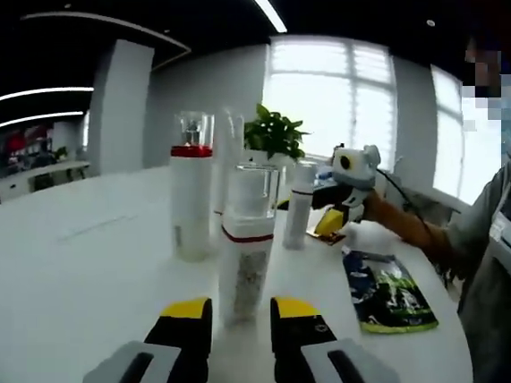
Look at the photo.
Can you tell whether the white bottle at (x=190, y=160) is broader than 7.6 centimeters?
Nope.

